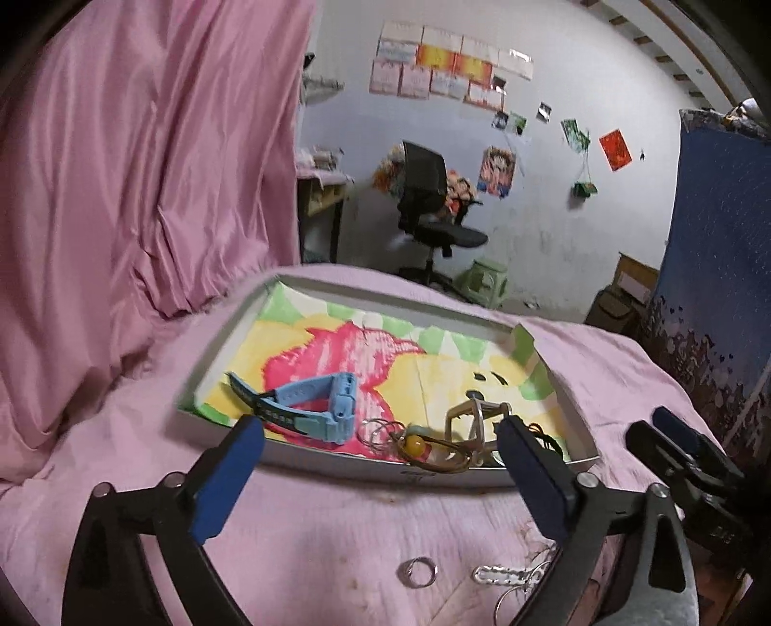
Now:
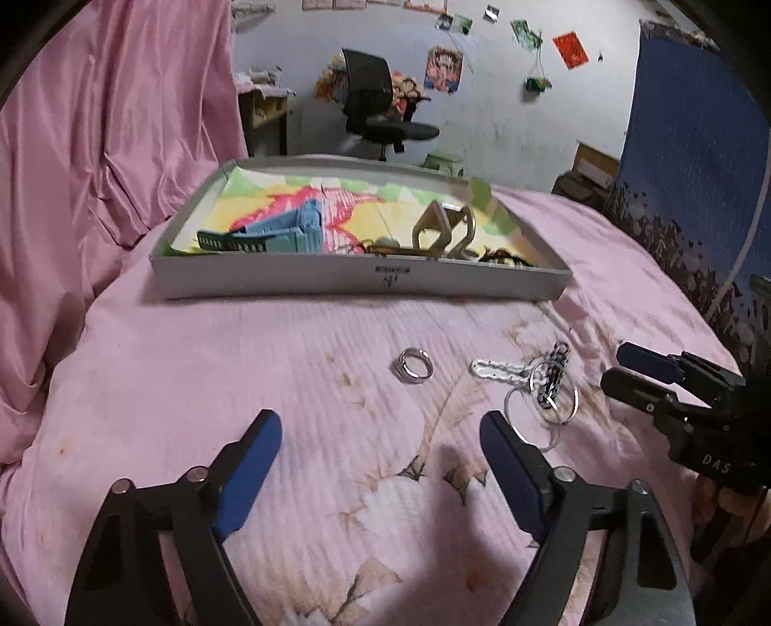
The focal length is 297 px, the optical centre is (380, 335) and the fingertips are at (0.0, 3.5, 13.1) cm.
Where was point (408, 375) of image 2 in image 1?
[412, 582]
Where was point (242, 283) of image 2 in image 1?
[267, 458]
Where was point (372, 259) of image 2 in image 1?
[398, 465]
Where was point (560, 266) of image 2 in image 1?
[589, 446]
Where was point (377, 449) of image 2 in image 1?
out of view
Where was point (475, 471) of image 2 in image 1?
out of view
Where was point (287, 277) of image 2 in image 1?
[313, 465]
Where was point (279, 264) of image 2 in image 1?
[306, 455]
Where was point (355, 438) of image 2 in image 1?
out of view
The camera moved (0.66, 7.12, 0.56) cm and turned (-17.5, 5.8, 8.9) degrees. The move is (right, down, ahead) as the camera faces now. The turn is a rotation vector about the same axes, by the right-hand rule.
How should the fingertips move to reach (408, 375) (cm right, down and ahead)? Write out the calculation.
In image 1: (412, 582)
Lens distortion: too large to triangulate
Depth by eye ≈ 15.4 cm
Right of the camera = (x - centre x) × depth / focal length = (408 - 380) × 15.4 / 297 = 1.5 cm
Down from the camera = (y - centre y) × depth / focal length = (375 - 335) × 15.4 / 297 = 2.1 cm
Offset = (right, down, depth) - fingertips = (1.5, 2.1, 15.4) - (0.0, 3.5, 13.1) = (1.5, -1.4, 2.3) cm
Would the fingertips close on that exact spot? no
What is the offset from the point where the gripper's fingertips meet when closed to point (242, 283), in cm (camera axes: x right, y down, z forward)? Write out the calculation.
In image 1: (267, 458)
Lens distortion: too large to triangulate
Depth by eye ≈ 17.4 cm
Right of the camera ≈ -8.9 cm
Down from the camera ≈ -3.3 cm
Offset = (right, down, depth) - fingertips = (-8.9, -3.3, 17.4) - (0.0, 3.5, 13.1) = (-8.9, -6.8, 4.3) cm
Would the fingertips close on that exact spot? no
